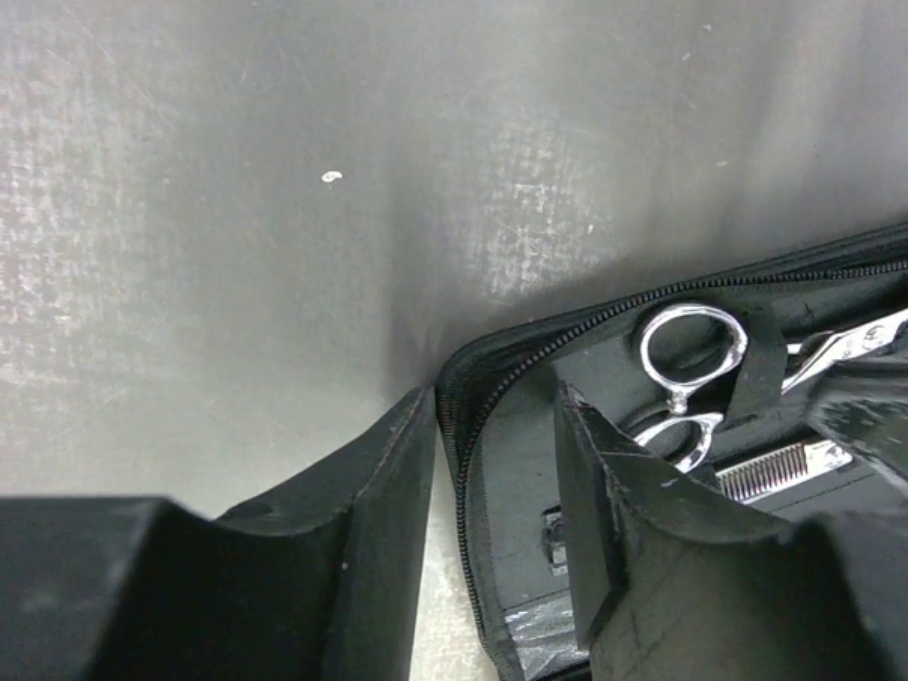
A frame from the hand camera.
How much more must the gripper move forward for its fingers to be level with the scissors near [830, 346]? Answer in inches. 0.8
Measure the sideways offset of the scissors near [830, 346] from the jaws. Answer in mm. 96 right
